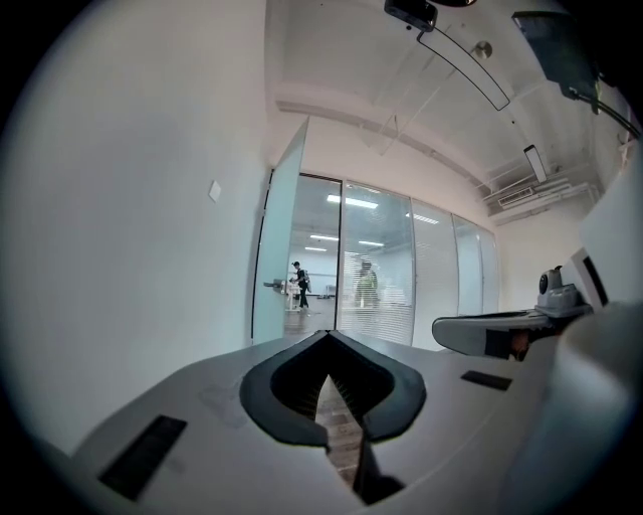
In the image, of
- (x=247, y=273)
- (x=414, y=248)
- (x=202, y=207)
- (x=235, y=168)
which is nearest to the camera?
(x=202, y=207)

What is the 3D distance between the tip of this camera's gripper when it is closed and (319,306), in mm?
1573

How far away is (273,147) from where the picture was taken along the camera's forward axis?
64.41 inches

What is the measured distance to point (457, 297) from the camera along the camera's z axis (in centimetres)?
201.3

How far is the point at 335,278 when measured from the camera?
1.649m

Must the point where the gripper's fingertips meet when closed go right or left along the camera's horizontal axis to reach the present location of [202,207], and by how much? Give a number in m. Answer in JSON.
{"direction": "left", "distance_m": 0.556}

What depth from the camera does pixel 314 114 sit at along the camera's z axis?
1823 millimetres

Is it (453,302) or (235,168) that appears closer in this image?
(235,168)

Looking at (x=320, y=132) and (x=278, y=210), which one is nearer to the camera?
(x=278, y=210)

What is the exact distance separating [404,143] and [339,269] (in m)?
2.555

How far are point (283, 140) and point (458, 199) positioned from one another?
3.298 m

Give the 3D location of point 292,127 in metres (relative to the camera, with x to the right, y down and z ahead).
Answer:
(-0.447, -1.804, 1.740)

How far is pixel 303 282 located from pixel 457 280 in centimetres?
250.7

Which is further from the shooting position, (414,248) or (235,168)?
(414,248)

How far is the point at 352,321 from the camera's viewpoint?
160.3cm

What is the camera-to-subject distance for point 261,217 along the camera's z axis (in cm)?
151.6

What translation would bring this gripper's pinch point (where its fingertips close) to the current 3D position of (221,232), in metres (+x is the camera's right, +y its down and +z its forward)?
(-0.610, -0.183, 0.672)

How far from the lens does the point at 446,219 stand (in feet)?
7.094

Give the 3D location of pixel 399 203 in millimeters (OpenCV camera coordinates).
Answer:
(1049, -722, 1943)

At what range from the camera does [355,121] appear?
190.2cm

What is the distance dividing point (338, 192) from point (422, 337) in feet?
7.479

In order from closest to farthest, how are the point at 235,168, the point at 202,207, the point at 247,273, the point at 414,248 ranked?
the point at 202,207, the point at 235,168, the point at 247,273, the point at 414,248

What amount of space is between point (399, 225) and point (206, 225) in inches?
80.25

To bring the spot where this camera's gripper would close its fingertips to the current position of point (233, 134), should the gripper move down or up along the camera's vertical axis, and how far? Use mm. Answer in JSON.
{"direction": "up", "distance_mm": 745}

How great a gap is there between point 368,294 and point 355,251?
51.2cm

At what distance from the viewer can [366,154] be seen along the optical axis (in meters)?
1.930

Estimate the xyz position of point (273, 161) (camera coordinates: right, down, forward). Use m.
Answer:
(-0.613, -1.131, 1.609)
